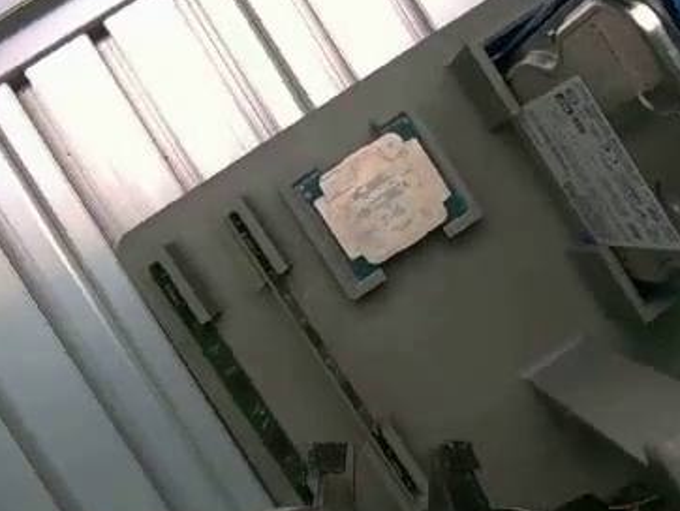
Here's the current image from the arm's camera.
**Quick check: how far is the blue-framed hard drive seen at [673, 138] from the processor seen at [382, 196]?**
Looks like 130 millimetres.

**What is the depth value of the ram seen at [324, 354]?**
Depth: 309 millimetres.

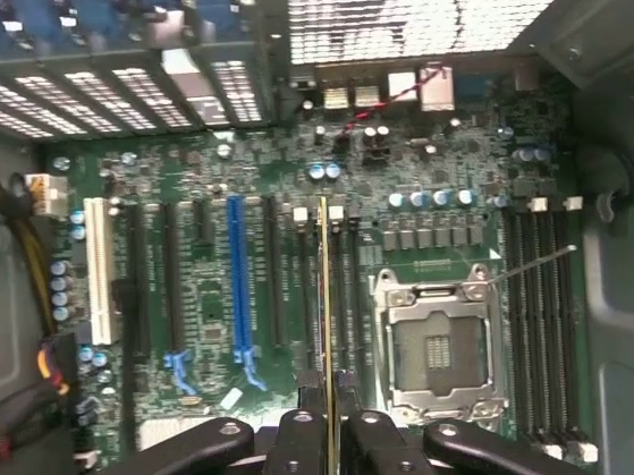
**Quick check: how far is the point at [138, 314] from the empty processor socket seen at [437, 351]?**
Looks like 180 millimetres.

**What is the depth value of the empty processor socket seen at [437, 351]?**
Depth: 270 millimetres.

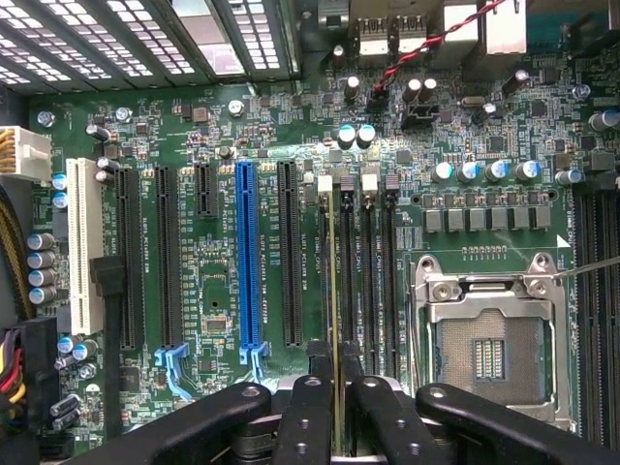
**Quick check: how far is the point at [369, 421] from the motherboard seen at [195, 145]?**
Looks like 157 millimetres.

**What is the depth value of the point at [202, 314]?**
Depth: 195 millimetres.

